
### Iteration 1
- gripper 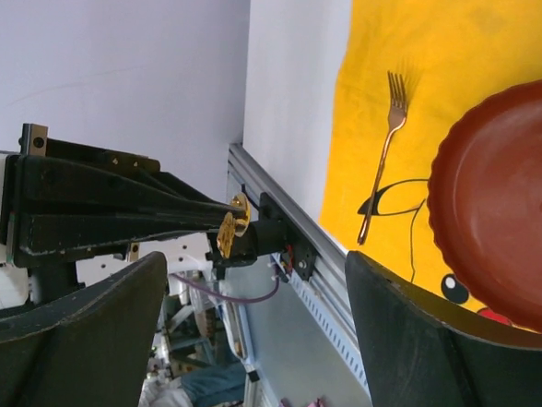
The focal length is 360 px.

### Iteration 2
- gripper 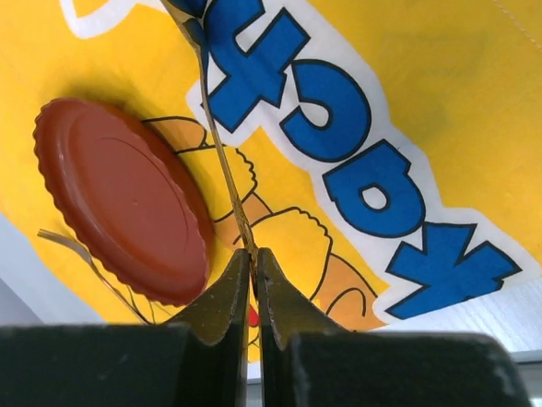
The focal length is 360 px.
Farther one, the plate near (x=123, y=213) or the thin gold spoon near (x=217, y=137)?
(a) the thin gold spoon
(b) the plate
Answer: (b)
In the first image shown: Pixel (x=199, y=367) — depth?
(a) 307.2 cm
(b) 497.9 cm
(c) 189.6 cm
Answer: (a)
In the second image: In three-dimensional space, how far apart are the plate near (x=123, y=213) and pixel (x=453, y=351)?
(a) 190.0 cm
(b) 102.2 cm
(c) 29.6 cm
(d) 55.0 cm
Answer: (c)
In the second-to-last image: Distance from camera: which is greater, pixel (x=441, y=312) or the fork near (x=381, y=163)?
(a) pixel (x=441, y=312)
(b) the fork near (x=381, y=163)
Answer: (b)
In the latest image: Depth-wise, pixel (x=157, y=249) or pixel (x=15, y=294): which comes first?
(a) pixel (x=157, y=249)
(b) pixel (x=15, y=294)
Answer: (a)
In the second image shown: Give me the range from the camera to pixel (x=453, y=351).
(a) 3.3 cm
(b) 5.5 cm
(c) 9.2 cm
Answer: (a)
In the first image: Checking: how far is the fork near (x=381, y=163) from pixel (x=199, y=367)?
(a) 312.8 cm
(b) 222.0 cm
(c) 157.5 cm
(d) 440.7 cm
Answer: (a)
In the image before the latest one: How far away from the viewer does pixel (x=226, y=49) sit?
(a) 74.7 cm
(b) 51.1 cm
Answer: (a)
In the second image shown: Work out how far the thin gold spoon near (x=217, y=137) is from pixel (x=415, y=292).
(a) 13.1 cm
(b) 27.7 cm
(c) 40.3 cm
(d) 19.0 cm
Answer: (a)
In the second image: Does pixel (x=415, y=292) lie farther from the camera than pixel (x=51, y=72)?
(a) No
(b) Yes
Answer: (a)
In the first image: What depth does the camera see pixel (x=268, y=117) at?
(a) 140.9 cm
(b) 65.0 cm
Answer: (b)
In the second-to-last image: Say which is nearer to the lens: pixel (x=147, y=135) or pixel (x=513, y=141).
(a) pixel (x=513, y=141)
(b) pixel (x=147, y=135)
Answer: (a)
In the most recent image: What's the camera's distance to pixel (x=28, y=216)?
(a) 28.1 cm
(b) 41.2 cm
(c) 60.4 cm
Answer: (b)
